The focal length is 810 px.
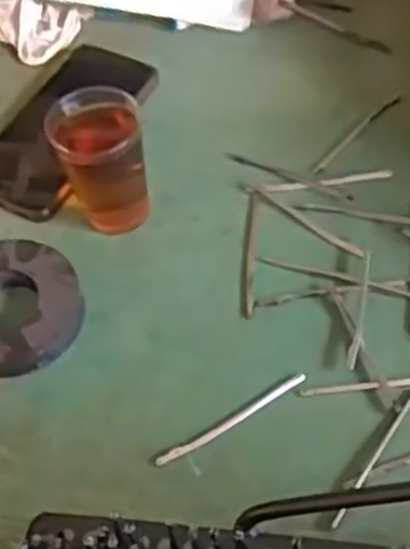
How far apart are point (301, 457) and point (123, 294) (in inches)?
6.67

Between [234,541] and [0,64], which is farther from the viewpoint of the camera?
[0,64]

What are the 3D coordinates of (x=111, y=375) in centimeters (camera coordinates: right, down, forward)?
(-5.8, 6.4, 51.6)

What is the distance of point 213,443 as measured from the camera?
483 mm

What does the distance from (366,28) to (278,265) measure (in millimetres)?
245

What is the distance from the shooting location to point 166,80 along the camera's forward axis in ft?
2.22

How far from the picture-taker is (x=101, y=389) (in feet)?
1.67

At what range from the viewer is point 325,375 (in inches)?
19.68

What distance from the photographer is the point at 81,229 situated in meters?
0.60

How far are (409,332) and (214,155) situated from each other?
20.6cm

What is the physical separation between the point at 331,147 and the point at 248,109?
0.241 feet

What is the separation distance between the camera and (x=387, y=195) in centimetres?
58.1

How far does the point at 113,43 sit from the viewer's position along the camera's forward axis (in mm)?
703

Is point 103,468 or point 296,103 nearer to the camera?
point 103,468

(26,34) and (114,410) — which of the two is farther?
(26,34)

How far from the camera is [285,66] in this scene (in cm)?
67.0

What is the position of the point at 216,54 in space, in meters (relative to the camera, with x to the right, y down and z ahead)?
(0.011, -0.172, 0.688)

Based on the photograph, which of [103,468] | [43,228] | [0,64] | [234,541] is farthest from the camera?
[0,64]

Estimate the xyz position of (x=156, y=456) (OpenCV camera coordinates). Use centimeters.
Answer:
(-2.9, 10.8, 47.7)

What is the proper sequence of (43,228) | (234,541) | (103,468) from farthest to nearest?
(43,228) → (103,468) → (234,541)

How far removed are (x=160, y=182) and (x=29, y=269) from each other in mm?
119

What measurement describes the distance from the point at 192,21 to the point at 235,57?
0.06 metres

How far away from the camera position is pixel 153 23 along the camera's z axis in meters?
0.71
